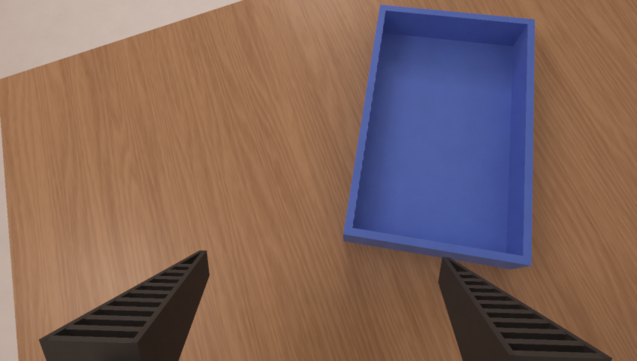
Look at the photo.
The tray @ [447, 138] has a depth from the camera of 23.9 cm.
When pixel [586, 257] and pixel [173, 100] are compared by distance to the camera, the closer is pixel [586, 257].
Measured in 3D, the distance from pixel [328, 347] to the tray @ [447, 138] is 14.4 cm.
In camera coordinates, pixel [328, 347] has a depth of 21.0 cm.
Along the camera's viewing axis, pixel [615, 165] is 23.0 cm out.
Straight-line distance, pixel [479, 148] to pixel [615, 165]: 8.1 cm.
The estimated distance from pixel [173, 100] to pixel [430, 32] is 18.3 cm.
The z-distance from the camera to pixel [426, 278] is 21.7 cm.
